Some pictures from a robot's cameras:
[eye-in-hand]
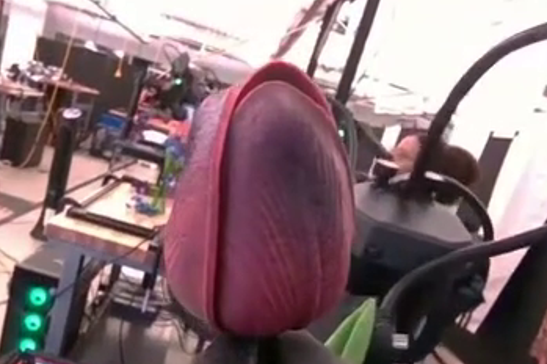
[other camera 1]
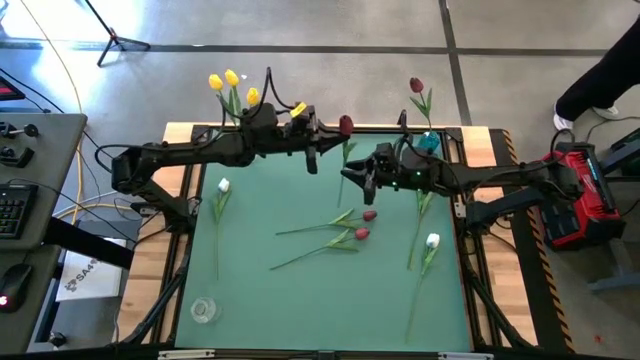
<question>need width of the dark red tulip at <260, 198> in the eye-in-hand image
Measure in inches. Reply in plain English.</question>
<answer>I'd estimate 1.4in.</answer>
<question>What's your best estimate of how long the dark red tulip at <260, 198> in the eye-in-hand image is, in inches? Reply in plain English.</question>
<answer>My estimate is 2.1in.</answer>
